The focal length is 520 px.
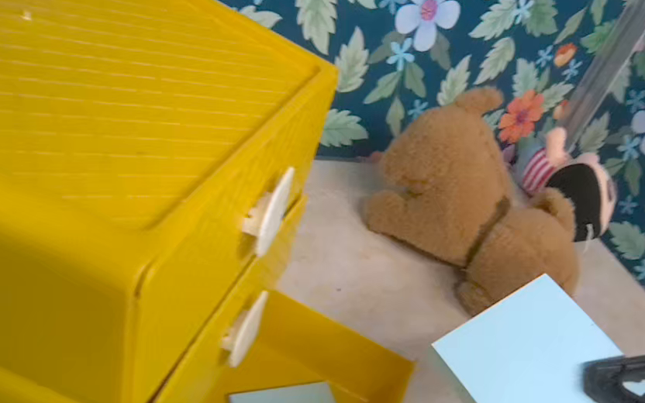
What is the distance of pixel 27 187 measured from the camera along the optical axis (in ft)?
0.571

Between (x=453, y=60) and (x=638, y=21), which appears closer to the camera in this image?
(x=453, y=60)

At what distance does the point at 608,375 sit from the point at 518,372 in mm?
40

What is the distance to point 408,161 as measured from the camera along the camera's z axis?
536 millimetres

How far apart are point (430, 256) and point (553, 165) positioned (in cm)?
27.6

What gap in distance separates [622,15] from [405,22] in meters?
0.380

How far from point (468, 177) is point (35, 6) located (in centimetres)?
36.8

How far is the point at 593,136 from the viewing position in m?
0.849

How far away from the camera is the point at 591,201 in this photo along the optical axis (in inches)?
26.12

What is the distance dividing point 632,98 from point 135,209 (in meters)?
0.833

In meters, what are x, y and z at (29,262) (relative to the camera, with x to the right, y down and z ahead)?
(-0.082, 0.019, 0.171)

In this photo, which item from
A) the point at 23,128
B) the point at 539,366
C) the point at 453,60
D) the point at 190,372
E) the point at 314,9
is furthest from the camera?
the point at 453,60

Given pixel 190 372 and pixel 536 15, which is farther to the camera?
pixel 536 15

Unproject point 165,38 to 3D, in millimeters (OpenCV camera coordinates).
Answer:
(-65, -64, 269)

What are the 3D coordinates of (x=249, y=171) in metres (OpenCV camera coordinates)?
(-0.027, -0.009, 0.222)

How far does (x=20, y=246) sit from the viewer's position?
0.169 metres

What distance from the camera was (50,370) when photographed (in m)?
0.196

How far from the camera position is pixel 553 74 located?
792 millimetres

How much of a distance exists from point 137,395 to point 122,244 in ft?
0.208

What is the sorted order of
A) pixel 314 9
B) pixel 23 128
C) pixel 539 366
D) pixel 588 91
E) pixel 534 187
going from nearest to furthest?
pixel 23 128 → pixel 539 366 → pixel 314 9 → pixel 534 187 → pixel 588 91

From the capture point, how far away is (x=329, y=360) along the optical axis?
1.329ft

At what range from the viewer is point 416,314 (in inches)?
20.25

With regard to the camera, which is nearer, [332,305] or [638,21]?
[332,305]
